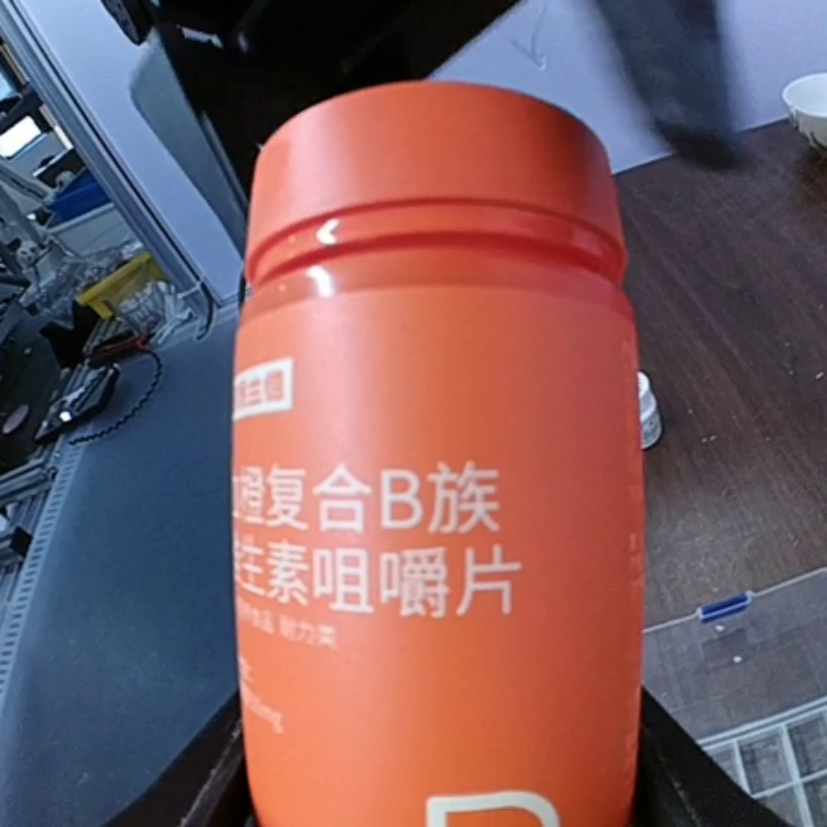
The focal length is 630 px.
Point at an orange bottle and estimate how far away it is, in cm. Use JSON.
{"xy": [440, 508], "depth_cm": 5.6}
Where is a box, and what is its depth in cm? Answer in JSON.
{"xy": [759, 671], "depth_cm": 27.3}
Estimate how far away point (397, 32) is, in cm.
13.1
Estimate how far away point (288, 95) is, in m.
0.131
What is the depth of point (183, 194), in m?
0.700
